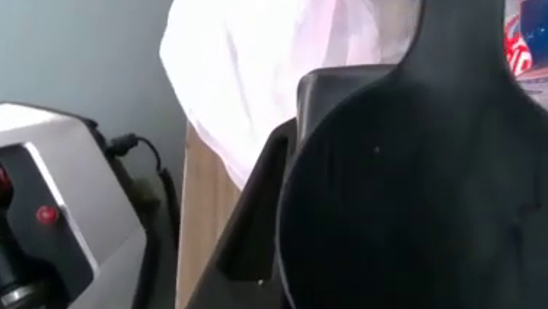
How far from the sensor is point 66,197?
76.8cm

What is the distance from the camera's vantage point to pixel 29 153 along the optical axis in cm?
77.5

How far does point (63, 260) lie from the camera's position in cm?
77.3

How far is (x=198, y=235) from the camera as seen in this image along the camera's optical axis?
0.946 ft

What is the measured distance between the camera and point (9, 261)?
2.593 feet

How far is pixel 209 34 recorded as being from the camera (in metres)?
0.24

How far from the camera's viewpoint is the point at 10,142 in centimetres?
76.4

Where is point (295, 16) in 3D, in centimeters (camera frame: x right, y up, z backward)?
(1.0, 6.5, -22.5)

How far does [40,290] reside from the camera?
2.594ft

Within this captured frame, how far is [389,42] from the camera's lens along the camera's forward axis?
0.31 m

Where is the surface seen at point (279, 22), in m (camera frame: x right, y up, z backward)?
(0.003, 0.061, -0.221)

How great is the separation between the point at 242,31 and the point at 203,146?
9.3 centimetres

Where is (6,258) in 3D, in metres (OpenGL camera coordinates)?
(-0.408, -0.161, -0.789)
